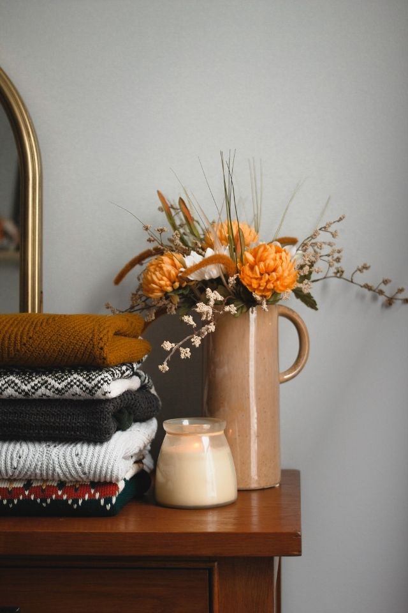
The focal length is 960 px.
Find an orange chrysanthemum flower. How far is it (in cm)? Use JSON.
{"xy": [268, 270], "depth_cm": 114.9}
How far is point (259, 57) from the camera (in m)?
1.384
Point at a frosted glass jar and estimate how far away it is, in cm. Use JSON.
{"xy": [195, 465], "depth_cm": 111.7}
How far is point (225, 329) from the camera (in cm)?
120.8
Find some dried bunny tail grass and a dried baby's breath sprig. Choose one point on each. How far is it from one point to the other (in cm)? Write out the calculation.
Dried bunny tail grass: pixel (210, 262), depth: about 115.5 cm
Dried baby's breath sprig: pixel (201, 331), depth: about 116.5 cm
Offset across the image: about 8.4 cm
Depth offset = 116.5 - 115.5 = 1.0 cm
Total distance = sqrt(offset across the image^2 + depth offset^2) = sqrt(8.4^2 + 1.0^2) = 8.5 cm
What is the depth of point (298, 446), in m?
1.359
